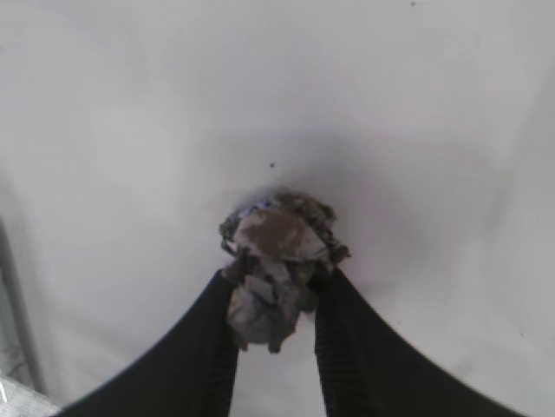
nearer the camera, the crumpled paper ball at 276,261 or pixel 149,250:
the crumpled paper ball at 276,261
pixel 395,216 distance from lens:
5 inches
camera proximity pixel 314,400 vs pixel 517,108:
pixel 517,108
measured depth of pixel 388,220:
5 inches
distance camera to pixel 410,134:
4 inches
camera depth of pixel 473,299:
5 inches
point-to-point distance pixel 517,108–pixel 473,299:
2 inches
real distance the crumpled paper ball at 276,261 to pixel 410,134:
2 inches
